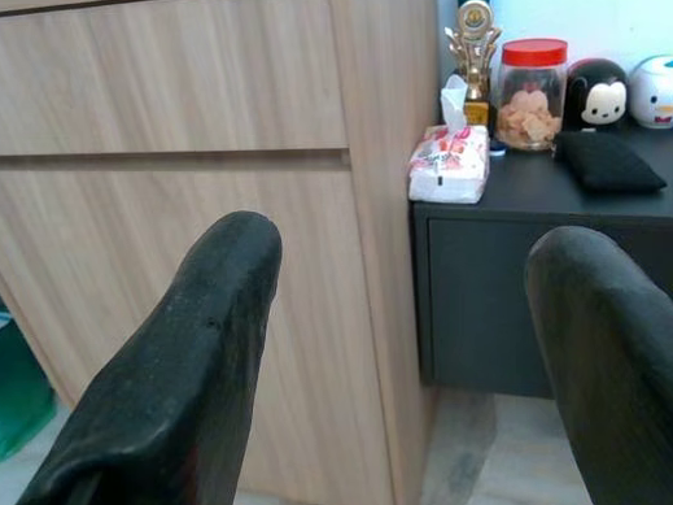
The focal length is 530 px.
Question: Would you say the spot at column 4, row 182 sits under 30cm away from the camera?
Answer: no

Question: Is the distance from the camera to the spot at column 405, row 345 smaller than the distance from the camera to the spot at column 218, row 144?
Answer: no

Question: Compute the depth of the spot at column 81, row 0 in camera coordinates. In cm, please.
Answer: 49.8cm

Question: Please tell me the depth of the spot at column 184, row 14 as seen from the camera. In cm, please.
Answer: 47.3cm

